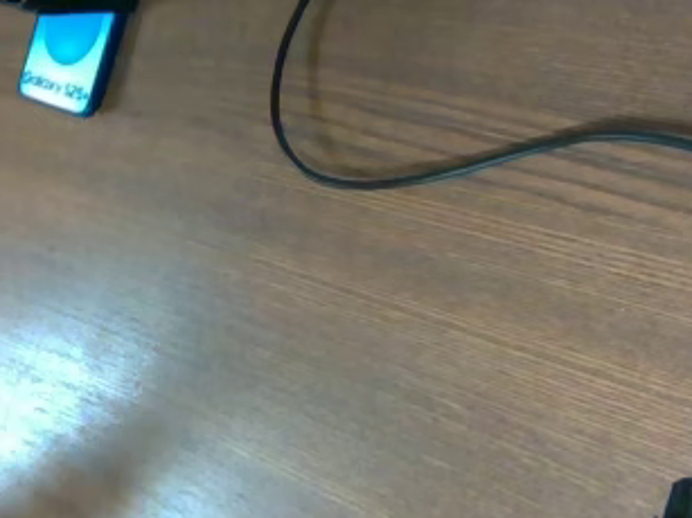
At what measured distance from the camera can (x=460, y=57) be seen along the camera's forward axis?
353 mm

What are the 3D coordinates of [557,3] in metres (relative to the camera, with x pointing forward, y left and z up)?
(0.333, -0.096, 0.117)

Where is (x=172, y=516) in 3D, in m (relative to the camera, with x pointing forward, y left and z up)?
(0.421, 0.100, -0.149)

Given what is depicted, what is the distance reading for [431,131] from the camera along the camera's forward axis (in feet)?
1.17

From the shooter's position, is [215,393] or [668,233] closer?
[668,233]

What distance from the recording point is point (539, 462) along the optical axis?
12.99 inches

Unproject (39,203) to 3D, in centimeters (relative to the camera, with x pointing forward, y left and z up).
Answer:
(48.2, 20.6, 3.7)

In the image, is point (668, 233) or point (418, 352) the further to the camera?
point (418, 352)

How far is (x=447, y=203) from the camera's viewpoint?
35.3 centimetres

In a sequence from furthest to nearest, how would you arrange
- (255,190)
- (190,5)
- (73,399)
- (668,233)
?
(73,399) → (190,5) → (255,190) → (668,233)

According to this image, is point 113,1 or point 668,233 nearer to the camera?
point 668,233

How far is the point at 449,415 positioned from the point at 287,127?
17.3cm

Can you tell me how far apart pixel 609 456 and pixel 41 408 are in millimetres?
348

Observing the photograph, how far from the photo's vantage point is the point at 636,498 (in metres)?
0.31

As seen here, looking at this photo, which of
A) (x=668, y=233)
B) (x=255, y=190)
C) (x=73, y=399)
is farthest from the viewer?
(x=73, y=399)

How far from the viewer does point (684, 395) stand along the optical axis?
1.000 feet

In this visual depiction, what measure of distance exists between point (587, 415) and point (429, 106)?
16.0 centimetres

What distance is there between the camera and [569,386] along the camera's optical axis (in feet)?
1.07

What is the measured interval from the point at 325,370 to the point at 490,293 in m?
0.10

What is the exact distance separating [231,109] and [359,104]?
0.268ft

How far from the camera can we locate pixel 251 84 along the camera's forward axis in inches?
16.06

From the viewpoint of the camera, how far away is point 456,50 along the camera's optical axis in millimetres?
354

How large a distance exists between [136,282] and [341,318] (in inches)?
5.55
